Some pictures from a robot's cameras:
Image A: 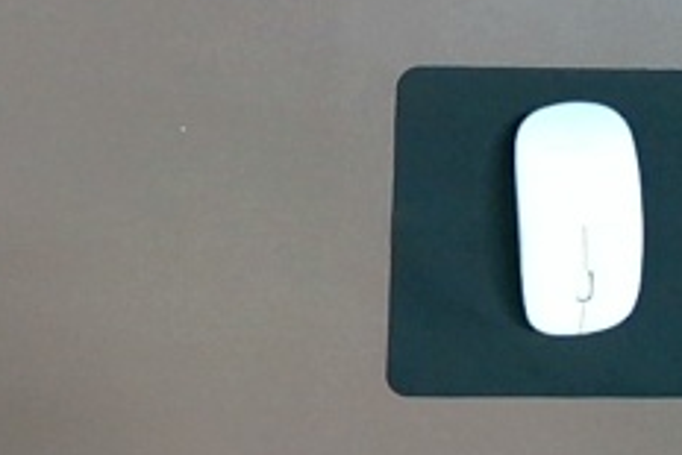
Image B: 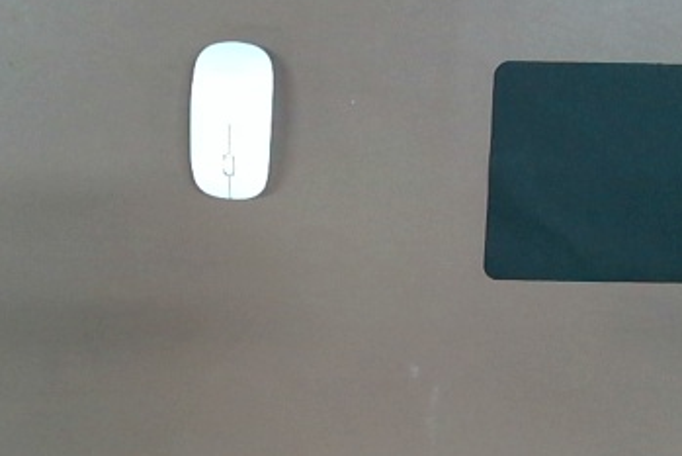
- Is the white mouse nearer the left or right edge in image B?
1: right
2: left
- 2
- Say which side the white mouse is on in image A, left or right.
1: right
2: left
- 1
